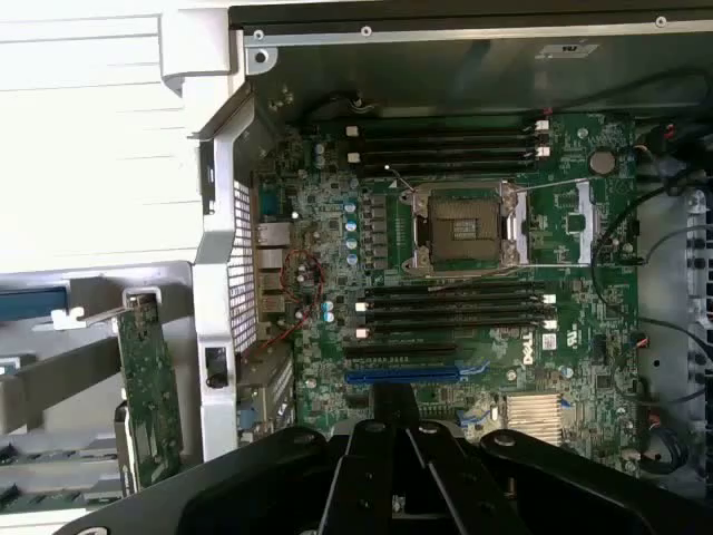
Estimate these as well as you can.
Give me the range from the camera to point 242,464.
a. 9.2 centimeters b. 4.9 centimeters
a
Tell me if point 529,89 is nearer to the camera than 70 centimeters.
a. Yes b. No
a
How far does point 78,155 lie from the point of view of this shot?
a. 37.1 centimeters b. 17.0 centimeters
a
Estimate how far from the lens point 370,122 is.
a. 61.5 centimeters b. 35.3 centimeters
b
Length of the straight line joining point 370,122 and point 242,464?
a. 30.9 centimeters b. 18.5 centimeters
a
Estimate how far from the lens point 85,276 is.
a. 21.2 centimeters b. 37.3 centimeters
b
Checking: how far is point 168,464 from my camera right now?
a. 33.8 centimeters b. 15.6 centimeters
a
